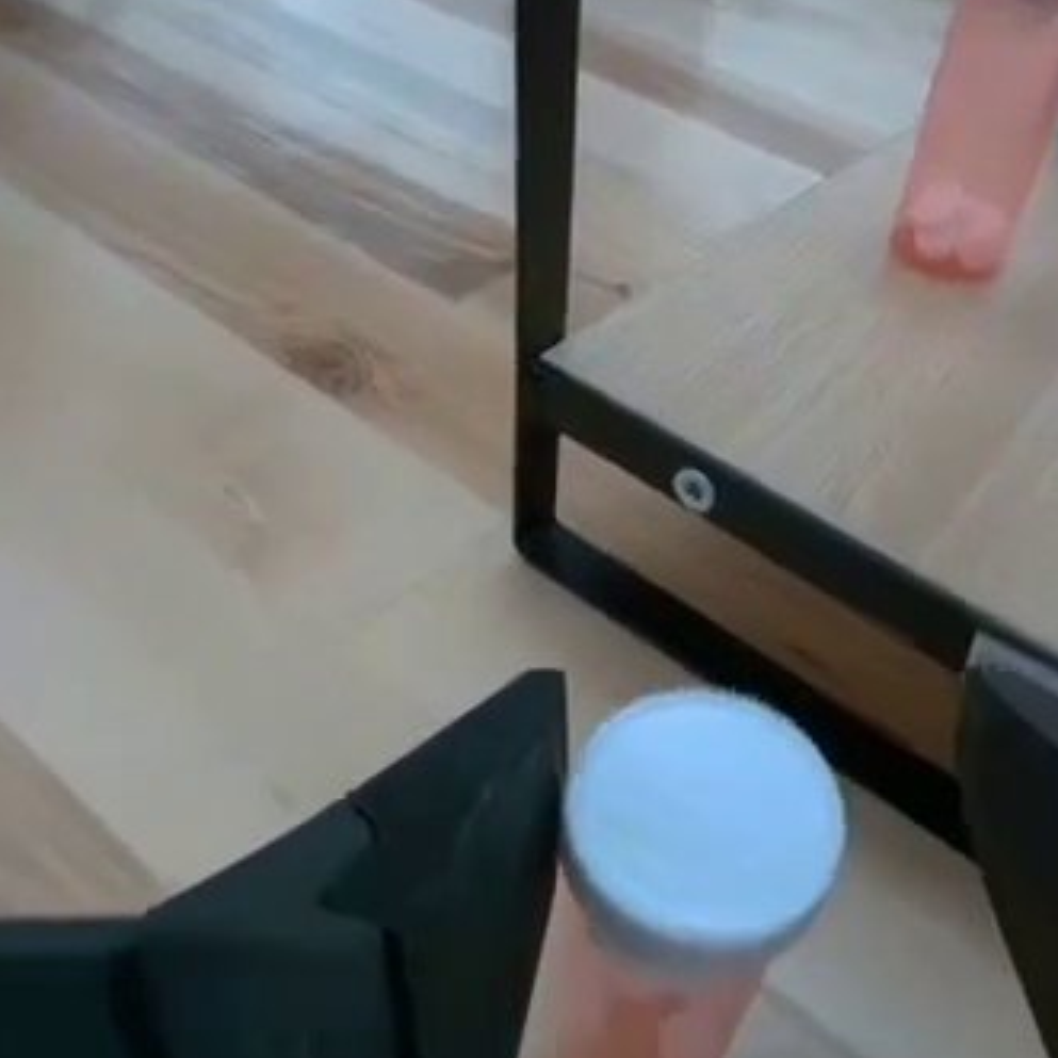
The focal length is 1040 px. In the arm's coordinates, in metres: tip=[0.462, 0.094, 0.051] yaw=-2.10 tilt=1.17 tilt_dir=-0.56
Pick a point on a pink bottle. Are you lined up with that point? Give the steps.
Pink bottle: pixel (701, 883)
Where the gripper would land if lowered vertically: (703, 970)
Gap right in the picture ≈ -0.007 m
Gap up in the picture ≈ -0.023 m, ignoring height (the point only appears above the landing spot because of the viewpoint)
Picture right, in the arm's axes = (cos(yaw), sin(yaw)) = (cos(-2.10), sin(-2.10)) = (-0.505, -0.863)
Picture up, in the arm's axes = (-sin(yaw), cos(yaw)) = (0.863, -0.505)
Move = gap right * picture right + gap up * picture up = -0.007 * (-0.505, -0.863) + (-0.023) * (0.863, -0.505) = (-0.016, 0.018) m
Goal = tip + move = (0.462, 0.094) + (-0.016, 0.018) = (0.446, 0.112) m
Length of the move = sqrt((-0.016)^2 + 0.018^2) = 0.024 m
Lined up (within 0.02 m)? 0.024 >= 0.02, so no
